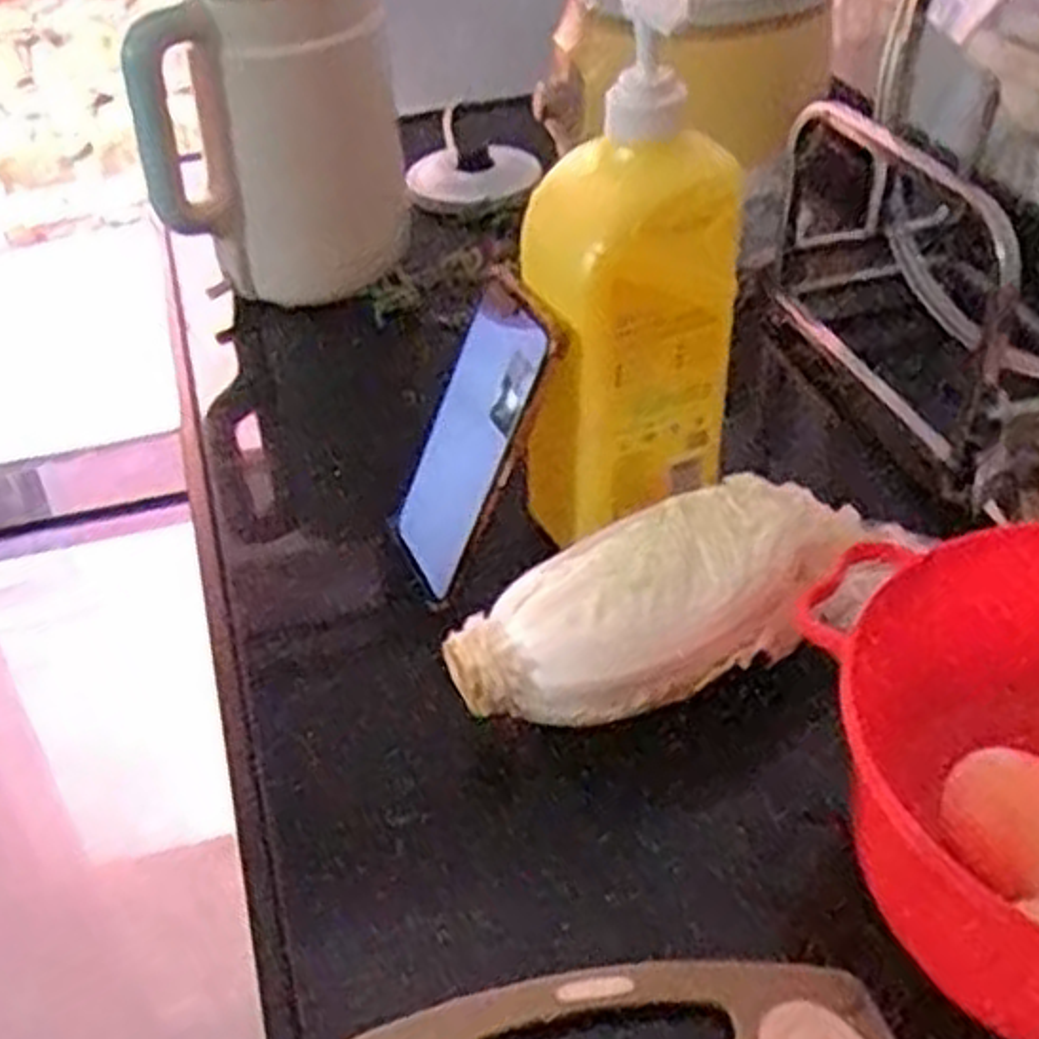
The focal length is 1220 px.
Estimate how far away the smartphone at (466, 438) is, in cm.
60.1
